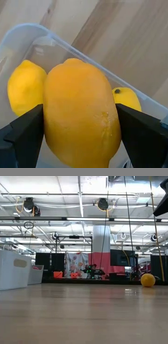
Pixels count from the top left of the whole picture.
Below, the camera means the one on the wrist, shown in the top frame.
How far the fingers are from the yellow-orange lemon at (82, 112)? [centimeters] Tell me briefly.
Around 2.8 cm, I'd say.
